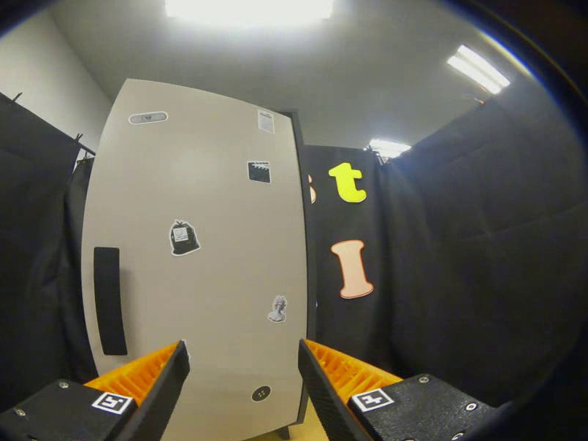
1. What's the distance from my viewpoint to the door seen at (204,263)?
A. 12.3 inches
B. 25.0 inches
A. 12.3 inches
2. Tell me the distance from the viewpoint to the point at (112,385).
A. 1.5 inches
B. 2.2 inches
B. 2.2 inches
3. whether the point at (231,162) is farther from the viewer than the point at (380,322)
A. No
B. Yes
A. No
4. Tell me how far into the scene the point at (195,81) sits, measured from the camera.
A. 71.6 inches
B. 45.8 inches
A. 71.6 inches
